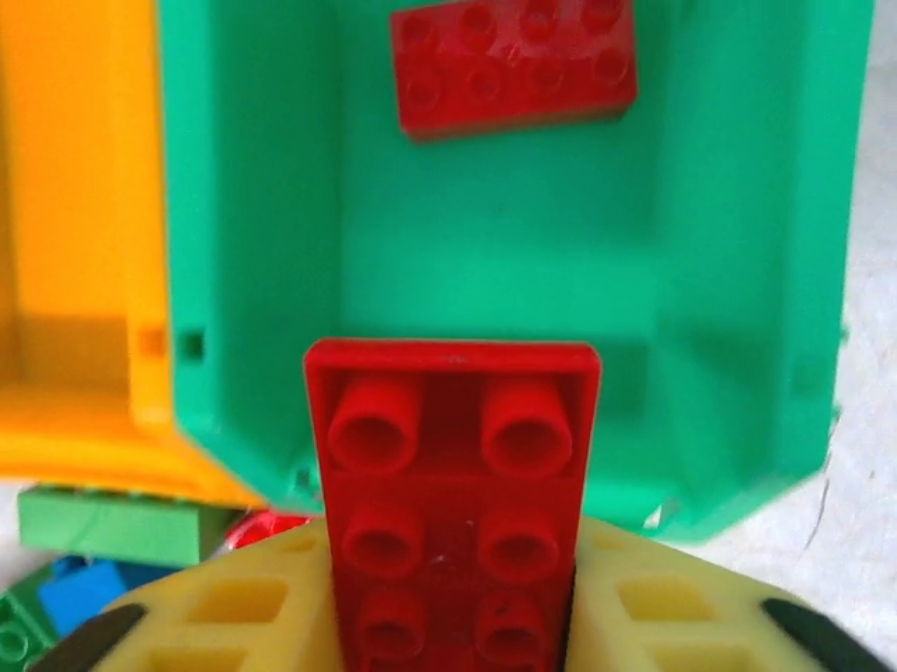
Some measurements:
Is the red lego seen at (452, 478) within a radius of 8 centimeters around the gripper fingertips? yes
